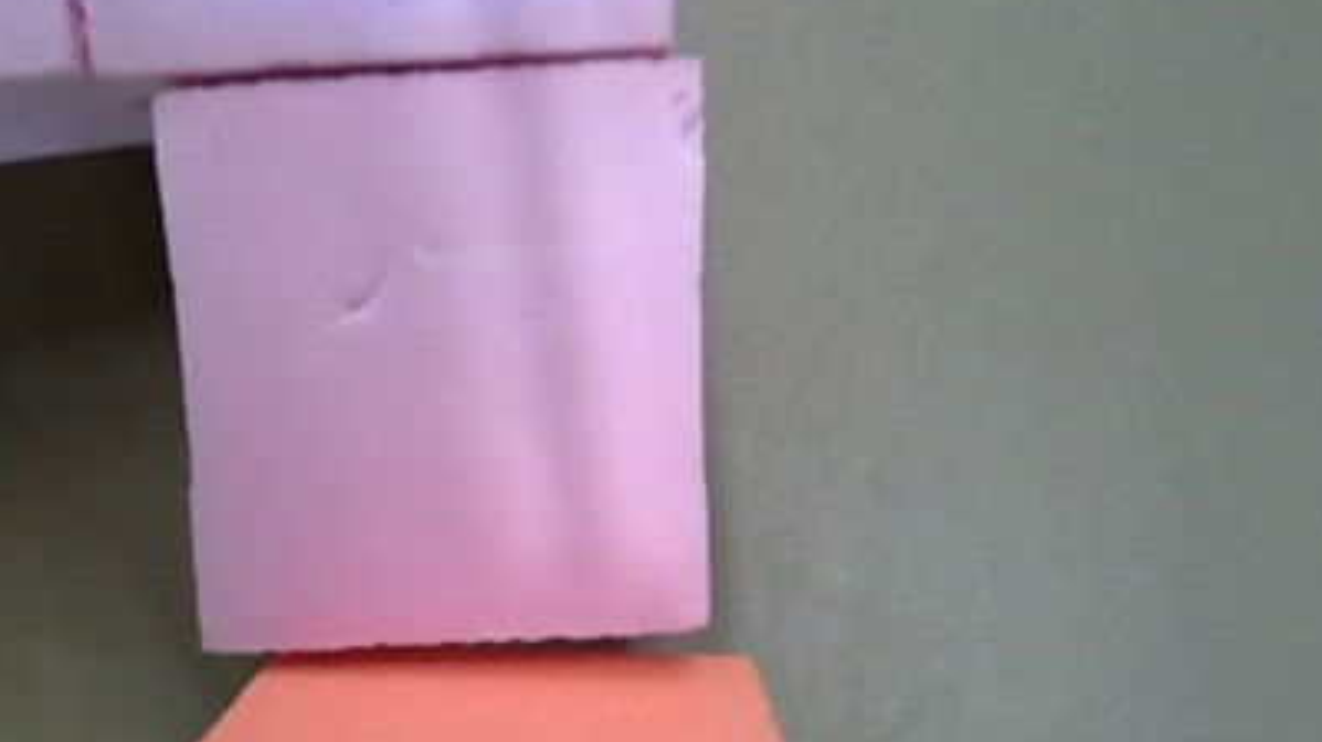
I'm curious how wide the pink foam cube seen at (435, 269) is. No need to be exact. 0.06 metres.
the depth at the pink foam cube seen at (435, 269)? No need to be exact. 0.14 metres.
